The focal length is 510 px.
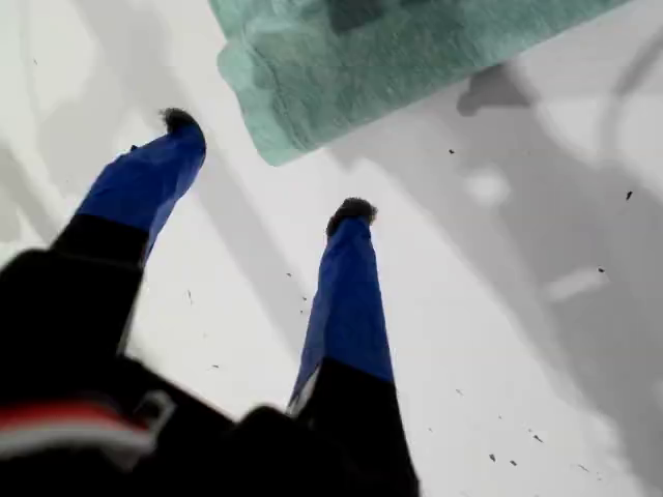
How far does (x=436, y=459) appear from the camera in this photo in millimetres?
255

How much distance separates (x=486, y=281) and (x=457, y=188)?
3.7 cm

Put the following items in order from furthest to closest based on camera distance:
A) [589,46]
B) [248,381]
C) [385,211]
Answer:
[248,381] > [385,211] > [589,46]

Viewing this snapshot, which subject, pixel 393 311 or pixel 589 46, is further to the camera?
pixel 393 311

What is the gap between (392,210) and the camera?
0.621ft

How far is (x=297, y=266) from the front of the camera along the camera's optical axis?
0.23 m

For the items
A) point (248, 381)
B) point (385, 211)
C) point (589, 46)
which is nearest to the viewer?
point (589, 46)

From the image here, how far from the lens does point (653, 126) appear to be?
0.14 meters

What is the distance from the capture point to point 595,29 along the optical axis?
132mm

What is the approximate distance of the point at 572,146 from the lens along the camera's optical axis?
5.85 inches

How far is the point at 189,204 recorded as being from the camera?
0.24 meters

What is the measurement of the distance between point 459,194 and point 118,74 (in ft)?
0.51

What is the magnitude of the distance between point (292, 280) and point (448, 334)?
0.246ft

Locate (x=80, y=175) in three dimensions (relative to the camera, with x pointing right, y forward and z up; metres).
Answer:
(-0.133, 0.275, 0.039)

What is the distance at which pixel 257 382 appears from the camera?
0.30m

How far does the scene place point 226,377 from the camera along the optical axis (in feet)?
1.03

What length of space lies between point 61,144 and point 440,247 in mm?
206

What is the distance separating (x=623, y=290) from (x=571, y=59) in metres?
0.07

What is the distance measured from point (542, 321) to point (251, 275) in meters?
0.13

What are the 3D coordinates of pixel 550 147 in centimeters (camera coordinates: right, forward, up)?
(6.6, 15.1, 3.0)

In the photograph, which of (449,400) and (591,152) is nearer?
(591,152)

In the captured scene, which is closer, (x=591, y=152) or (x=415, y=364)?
(x=591, y=152)

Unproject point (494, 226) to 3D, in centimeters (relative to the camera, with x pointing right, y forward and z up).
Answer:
(5.6, 17.1, 0.8)
